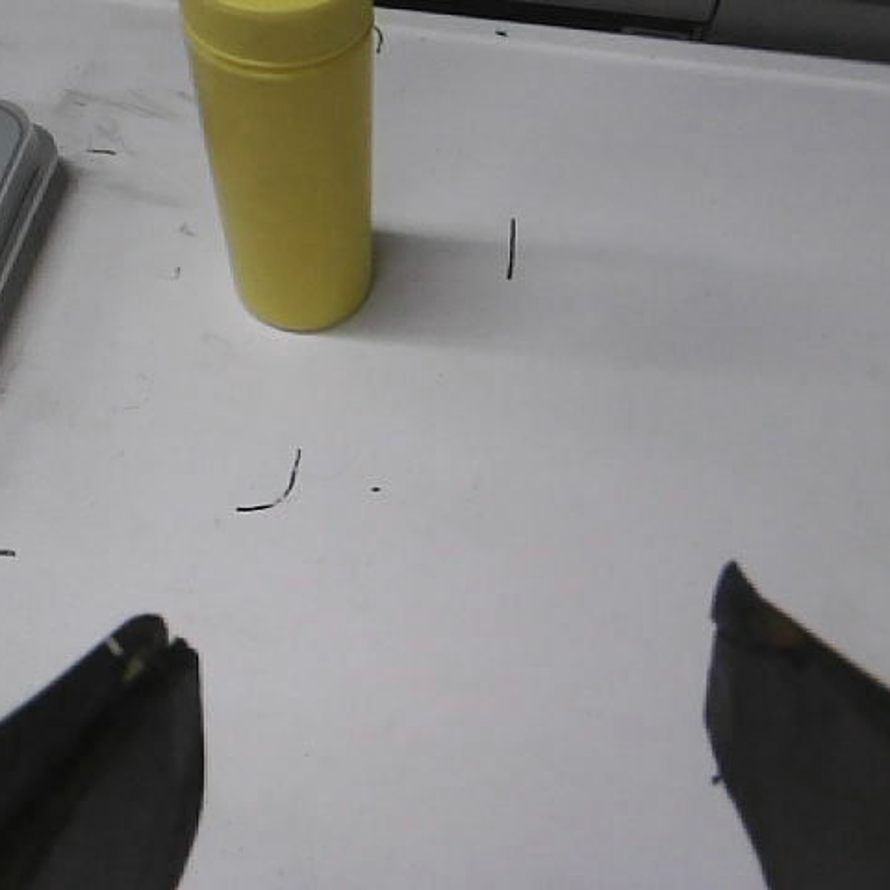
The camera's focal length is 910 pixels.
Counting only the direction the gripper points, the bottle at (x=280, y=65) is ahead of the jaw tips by 20.6cm.
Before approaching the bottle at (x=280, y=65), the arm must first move 5.1cm to the left and 7.5cm up.
